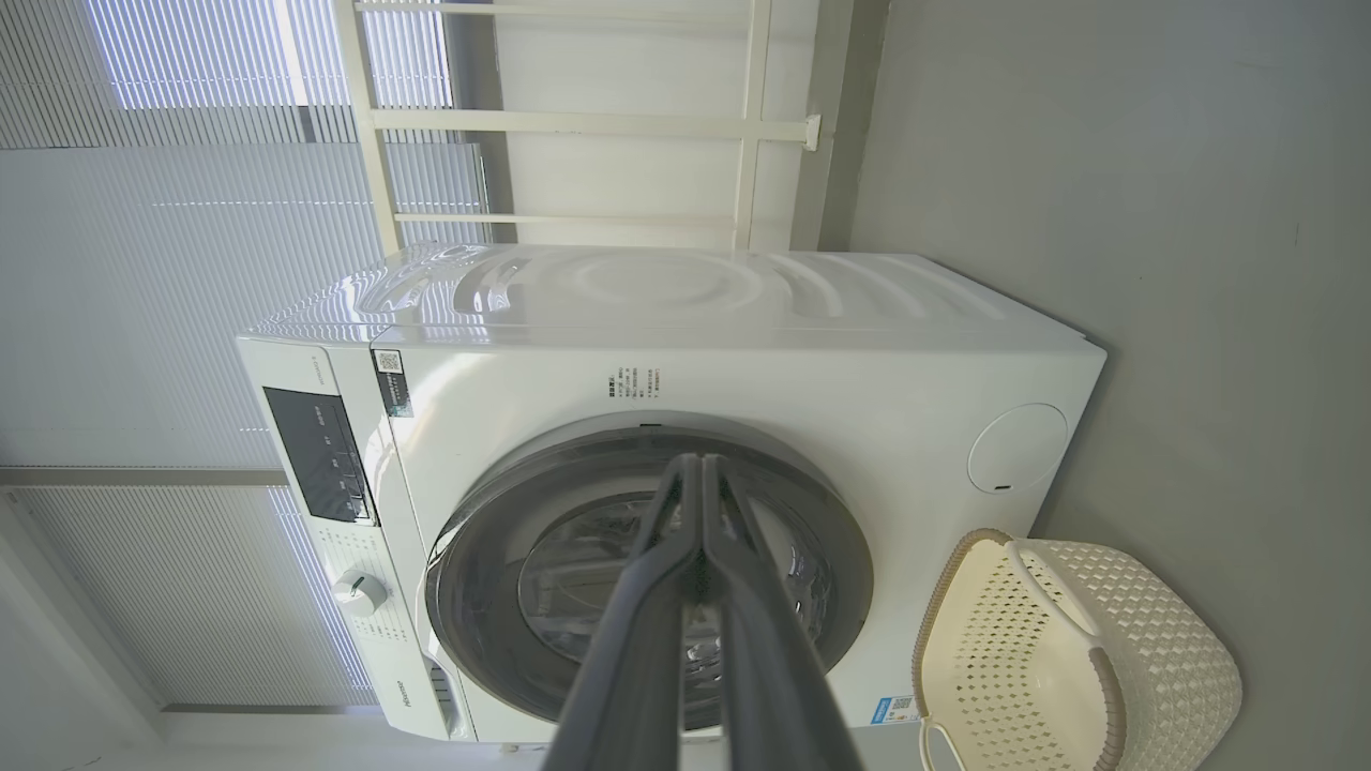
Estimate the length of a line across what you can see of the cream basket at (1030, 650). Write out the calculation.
True size: about 29.2 cm
Edges: (915, 650), (1228, 650)
Size in pixels = 1228 - 915 = 313 px
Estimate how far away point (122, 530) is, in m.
1.427
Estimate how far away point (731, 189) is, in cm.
120.1
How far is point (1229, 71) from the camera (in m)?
0.382
